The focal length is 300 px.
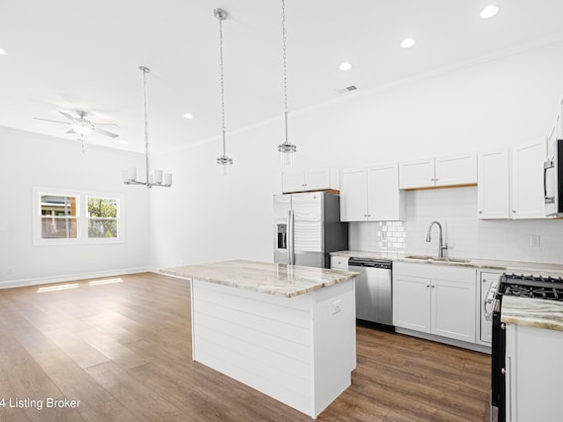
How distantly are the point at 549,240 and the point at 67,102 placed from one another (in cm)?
696

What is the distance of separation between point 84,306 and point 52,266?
292 cm

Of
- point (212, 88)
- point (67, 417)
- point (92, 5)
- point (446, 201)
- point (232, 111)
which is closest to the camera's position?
point (67, 417)

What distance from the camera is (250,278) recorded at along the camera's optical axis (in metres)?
2.40

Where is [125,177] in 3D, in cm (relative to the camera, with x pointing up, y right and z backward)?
(47, -219, -423)

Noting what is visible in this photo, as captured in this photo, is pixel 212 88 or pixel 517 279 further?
pixel 212 88

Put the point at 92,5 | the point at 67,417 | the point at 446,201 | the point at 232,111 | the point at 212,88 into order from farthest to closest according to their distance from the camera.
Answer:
the point at 232,111
the point at 212,88
the point at 446,201
the point at 92,5
the point at 67,417

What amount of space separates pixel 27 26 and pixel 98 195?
5530 millimetres

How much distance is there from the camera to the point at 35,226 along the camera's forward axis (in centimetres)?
688

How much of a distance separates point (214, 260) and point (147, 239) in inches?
120

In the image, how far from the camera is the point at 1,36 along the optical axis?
3.24 metres

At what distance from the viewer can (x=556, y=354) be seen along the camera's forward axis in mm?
1375

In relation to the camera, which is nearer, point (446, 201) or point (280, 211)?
point (446, 201)

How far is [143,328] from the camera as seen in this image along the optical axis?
402 centimetres

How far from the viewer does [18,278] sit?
6.66 m

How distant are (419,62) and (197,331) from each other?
4.06 m

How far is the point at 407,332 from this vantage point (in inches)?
142

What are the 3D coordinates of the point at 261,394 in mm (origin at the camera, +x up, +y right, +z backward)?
(-1488, -159, -2428)

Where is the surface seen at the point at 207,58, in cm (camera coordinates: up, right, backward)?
(186, -91, -368)

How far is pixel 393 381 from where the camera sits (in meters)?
2.57

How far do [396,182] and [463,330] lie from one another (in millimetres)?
1864

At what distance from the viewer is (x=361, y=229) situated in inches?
179
